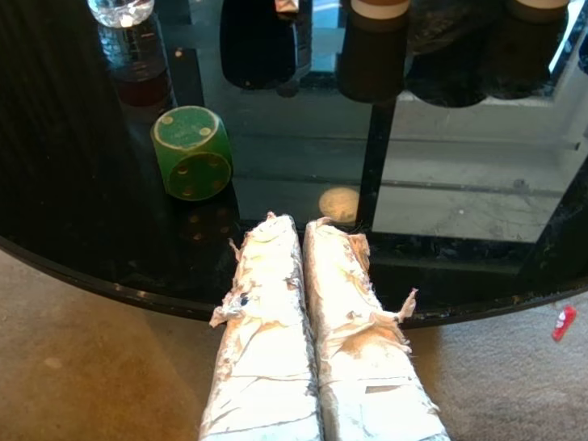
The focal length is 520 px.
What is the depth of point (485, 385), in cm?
75.0
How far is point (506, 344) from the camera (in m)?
0.784
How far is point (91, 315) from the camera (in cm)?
85.8
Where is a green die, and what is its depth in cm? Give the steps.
Pixel: (190, 136)
Opposite edges: (182, 106), (204, 198)
Apparent size = sqrt((204 - 182)**2 + (198 - 106)**2) = 95 px
Physical size ~ 6.8 cm
Distance = focal length * physical size / apparent size = 520 * 6.8 / 95 = 37.2 cm
